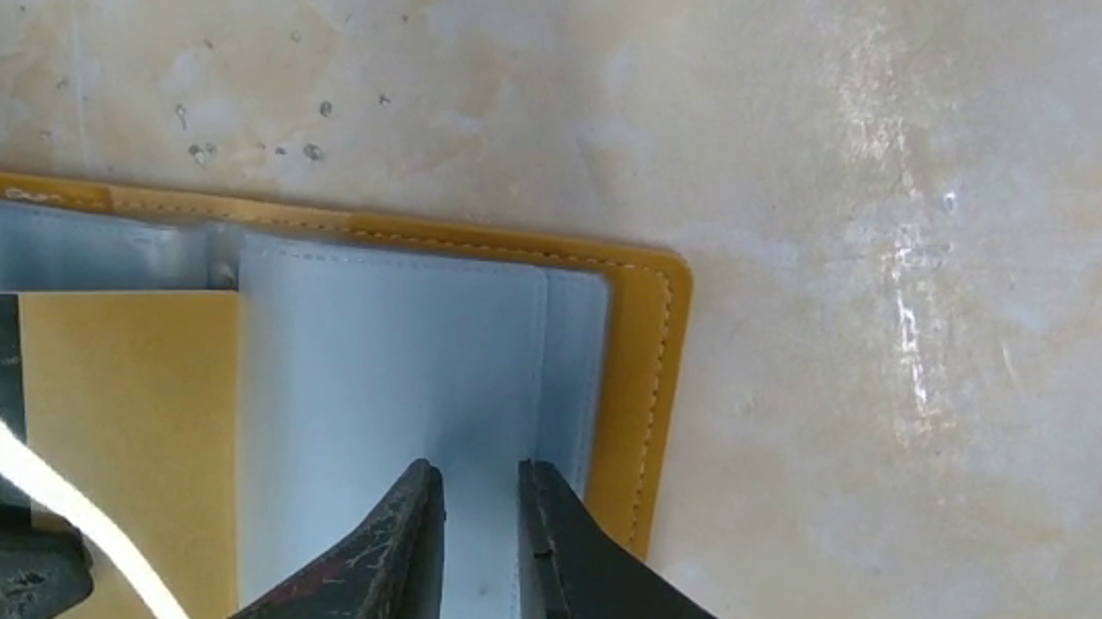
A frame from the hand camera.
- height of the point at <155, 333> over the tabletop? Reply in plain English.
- The point at <155, 333> is 0.018 m above the tabletop.
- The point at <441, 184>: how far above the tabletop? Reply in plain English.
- Relative to the tabletop, the height of the point at <441, 184> is 0.000 m.
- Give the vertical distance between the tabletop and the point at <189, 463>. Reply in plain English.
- The point at <189, 463> is 0.015 m above the tabletop.
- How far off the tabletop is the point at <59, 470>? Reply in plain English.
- Measured up from the tabletop, the point at <59, 470> is at 0.026 m.
